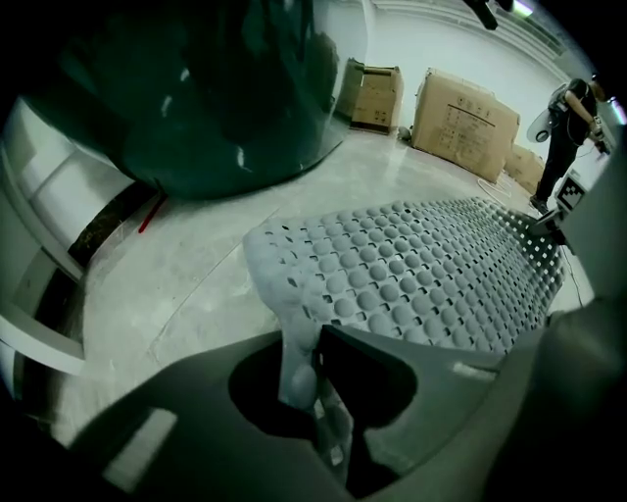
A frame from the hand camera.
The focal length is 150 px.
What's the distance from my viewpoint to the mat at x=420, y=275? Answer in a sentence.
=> That's 16.1 cm.
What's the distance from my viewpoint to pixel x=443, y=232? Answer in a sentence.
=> That's 20.9 cm.
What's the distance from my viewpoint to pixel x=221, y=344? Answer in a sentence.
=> That's 12.0 cm.
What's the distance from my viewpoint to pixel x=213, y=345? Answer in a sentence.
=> That's 11.8 cm.
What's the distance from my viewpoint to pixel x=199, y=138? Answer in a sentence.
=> That's 16.1 cm.
